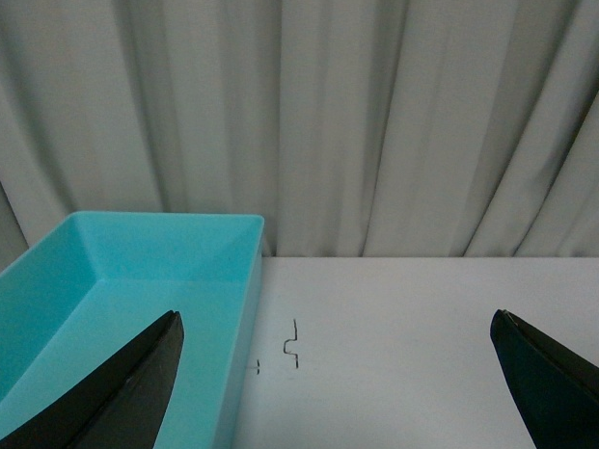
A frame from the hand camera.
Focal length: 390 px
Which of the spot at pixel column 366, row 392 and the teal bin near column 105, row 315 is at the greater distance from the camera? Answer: The teal bin near column 105, row 315.
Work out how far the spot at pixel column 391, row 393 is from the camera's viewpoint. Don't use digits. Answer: Three hundred seventy-seven millimetres.
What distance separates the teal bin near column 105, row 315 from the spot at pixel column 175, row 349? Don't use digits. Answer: Four hundred twenty-four millimetres.
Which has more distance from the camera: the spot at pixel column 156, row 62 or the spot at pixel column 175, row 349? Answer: The spot at pixel column 156, row 62.
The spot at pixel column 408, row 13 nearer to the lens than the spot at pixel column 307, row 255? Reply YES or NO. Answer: YES.
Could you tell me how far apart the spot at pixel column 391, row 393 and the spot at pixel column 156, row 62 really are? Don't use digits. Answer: Four hundred thirty-one millimetres.
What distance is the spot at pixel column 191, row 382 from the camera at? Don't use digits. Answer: Three hundred eighty millimetres.
